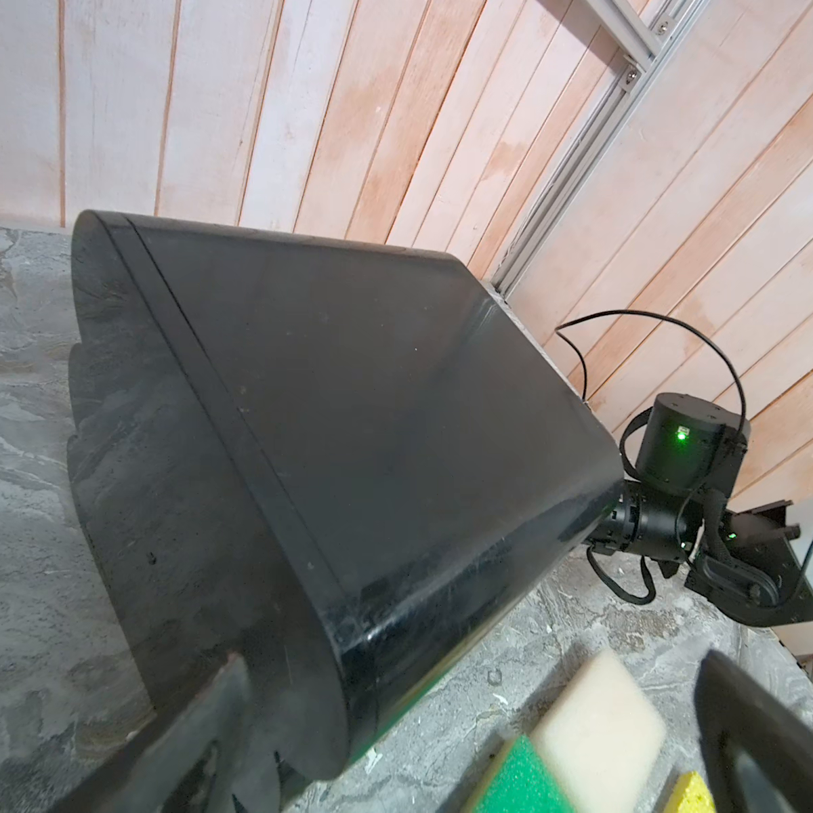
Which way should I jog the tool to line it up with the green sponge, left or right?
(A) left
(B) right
(B) right
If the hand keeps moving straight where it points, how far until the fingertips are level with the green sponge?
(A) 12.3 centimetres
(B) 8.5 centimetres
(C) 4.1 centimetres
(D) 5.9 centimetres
(B) 8.5 centimetres
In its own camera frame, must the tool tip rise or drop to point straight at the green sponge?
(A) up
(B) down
(B) down
